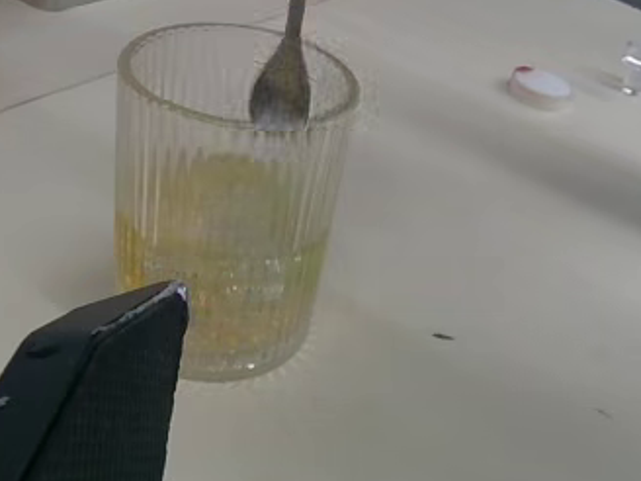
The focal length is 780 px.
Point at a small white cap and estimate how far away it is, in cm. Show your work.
Location: (542, 88)
Edges: (510, 78), (569, 98)
Apparent span = √((569 - 510)² + (98 - 78)²) = 62 px
Actual span ≈ 3.8 cm
Distance from the camera = focal length × actual span / apparent span = 780 × 3.8 / 62 = 47.8 cm
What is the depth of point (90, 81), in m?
0.402
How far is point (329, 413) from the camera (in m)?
0.250
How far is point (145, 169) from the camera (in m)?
0.210
